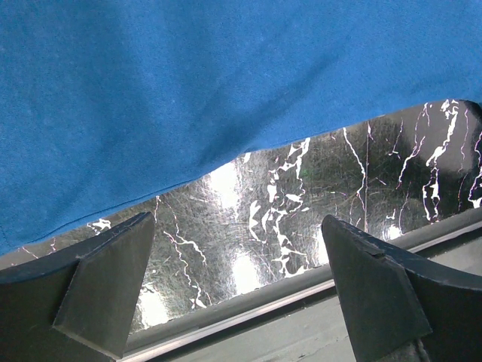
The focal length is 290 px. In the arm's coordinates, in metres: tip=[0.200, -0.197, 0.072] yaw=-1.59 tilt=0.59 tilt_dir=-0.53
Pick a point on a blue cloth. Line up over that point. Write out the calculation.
Blue cloth: pixel (129, 97)
Going straight down, the gripper lands at: (211, 180)
Gap right in the picture ≈ -0.047 m
Gap up in the picture ≈ 0.057 m
Picture right, in the arm's axes = (cos(yaw), sin(yaw)) = (cos(-1.59), sin(-1.59)) = (-0.019, -1.000)
Picture up, in the arm's axes = (-sin(yaw), cos(yaw)) = (1.000, -0.019)
Move = gap right × picture right + gap up × picture up = -0.047 × (-0.019, -1.000) + 0.057 × (1.000, -0.019) = (0.058, 0.046) m
New position = tip + move = (0.200, -0.197) + (0.058, 0.046) = (0.258, -0.151) m
Length of the move = √(0.058² + 0.046²) = 0.074 m
Lined up already (within 0.02 m)? 0.074 ≥ 0.02, so no
